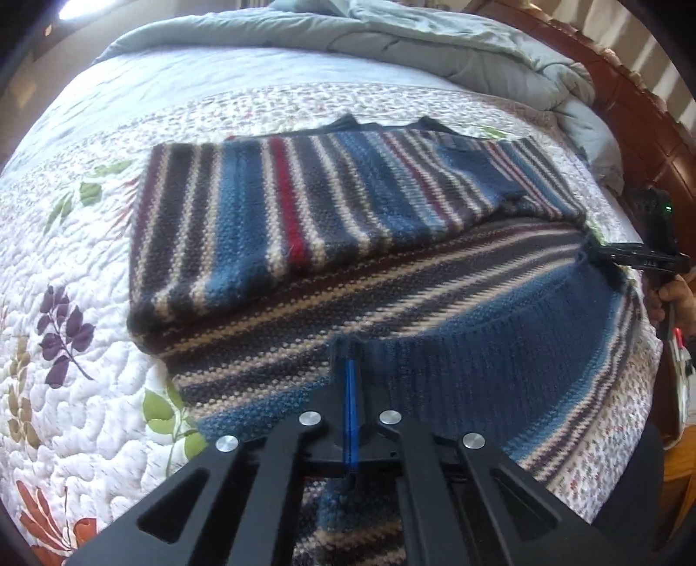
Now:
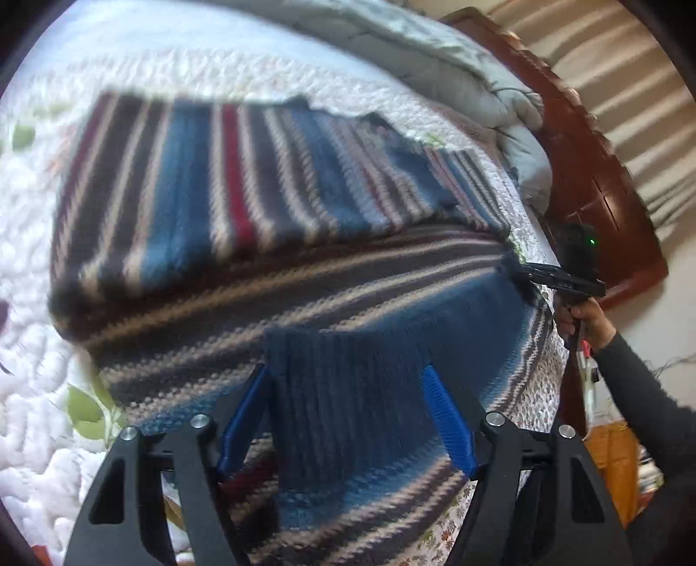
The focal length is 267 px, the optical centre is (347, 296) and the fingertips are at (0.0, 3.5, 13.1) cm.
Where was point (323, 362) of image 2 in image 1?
[380, 368]
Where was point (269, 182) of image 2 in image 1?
[322, 202]
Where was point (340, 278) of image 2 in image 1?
[402, 285]
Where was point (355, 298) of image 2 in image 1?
[418, 304]
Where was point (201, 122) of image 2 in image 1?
[252, 158]
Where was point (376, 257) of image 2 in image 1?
[440, 261]
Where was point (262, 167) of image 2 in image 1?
[314, 190]
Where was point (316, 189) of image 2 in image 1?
[369, 202]
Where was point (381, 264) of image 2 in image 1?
[446, 266]
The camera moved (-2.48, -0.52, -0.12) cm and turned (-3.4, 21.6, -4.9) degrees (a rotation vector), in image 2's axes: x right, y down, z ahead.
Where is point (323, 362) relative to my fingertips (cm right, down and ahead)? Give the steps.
Same point in image 1: (380, 368)
Lens distortion: small
Corrected for the turn = (380, 368) rotated by (3.4, -21.6, 4.9) degrees = (272, 351)
Shift in x = 272 - 323 = -51 px
Pixels from centre = 272 - 347 = -75 px
Depth = (focal length * move right - pixels from centre * move ahead) / shift = (267 * (-2.48) - (-75) * (-0.12)) / (-51) = (-662.16 - 9) / (-51) = -671.16 / (-51) = 13.2 cm
Right of the camera = (x - centre x) * depth / focal length = (323 - 347) * 13.2 / 267 = -1.2 cm
Down from the camera = (y - centre y) * depth / focal length = (362 - 296) * 13.2 / 267 = 3.3 cm
From the fingertips = (right, down, depth) - fingertips = (-1.2, 3.3, 13.2) - (0.0, 3.5, 13.1) = (-1.2, -0.2, 0.1) cm
Between the fingers? yes
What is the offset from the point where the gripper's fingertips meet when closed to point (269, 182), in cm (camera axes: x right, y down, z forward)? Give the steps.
Same point in image 1: (322, 202)
Lens distortion: too large to triangulate
Depth: about 15.9 cm
Right of the camera: about -5.1 cm
Down from the camera: about -7.5 cm
From the fingertips = (right, down, depth) - fingertips = (-5.1, -7.5, 15.9) - (0.0, 3.5, 13.1) = (-5.1, -11.0, 2.8) cm
Between the fingers? no
